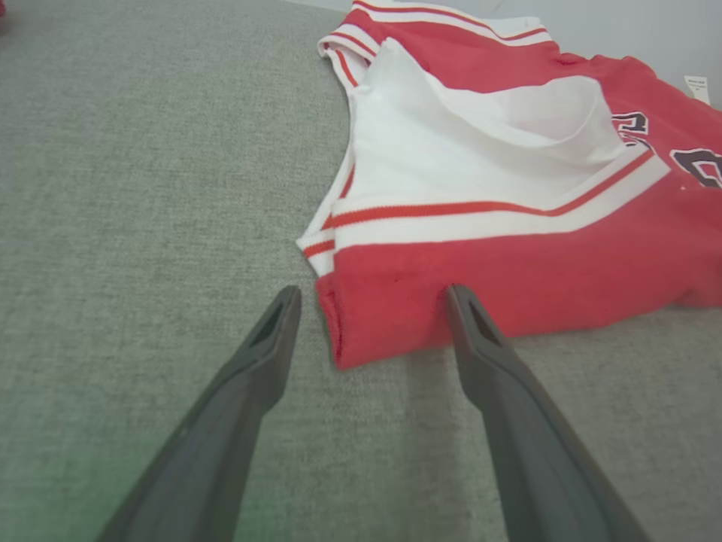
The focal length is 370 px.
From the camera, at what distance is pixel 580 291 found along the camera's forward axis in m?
0.124

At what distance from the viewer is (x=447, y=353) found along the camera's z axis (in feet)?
0.365

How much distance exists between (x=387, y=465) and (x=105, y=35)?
0.769 feet

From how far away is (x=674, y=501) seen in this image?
100 millimetres

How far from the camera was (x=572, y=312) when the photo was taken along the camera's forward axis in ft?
0.405

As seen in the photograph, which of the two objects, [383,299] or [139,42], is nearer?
[383,299]

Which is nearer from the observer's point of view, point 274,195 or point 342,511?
point 342,511

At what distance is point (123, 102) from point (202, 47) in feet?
0.213

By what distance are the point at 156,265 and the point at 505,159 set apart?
0.136 metres

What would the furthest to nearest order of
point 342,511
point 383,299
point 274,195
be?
point 274,195 → point 383,299 → point 342,511

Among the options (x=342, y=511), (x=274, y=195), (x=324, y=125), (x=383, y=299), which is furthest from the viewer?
(x=324, y=125)

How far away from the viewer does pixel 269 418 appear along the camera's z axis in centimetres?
9.2

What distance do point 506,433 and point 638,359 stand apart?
9.3 cm

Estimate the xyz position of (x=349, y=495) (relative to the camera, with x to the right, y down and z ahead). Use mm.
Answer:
(-3, 55, 87)

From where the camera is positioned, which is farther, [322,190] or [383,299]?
[322,190]

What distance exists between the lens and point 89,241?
0.110 meters

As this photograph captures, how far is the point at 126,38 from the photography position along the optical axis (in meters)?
0.184

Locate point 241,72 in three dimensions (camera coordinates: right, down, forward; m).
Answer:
(-0.058, -0.097, 0.180)

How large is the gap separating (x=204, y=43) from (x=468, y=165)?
0.154 metres

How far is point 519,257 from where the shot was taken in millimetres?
120

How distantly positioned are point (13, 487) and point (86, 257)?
0.061 metres

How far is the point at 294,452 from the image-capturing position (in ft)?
0.293

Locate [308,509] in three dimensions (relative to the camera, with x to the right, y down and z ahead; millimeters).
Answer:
(-12, 57, 84)
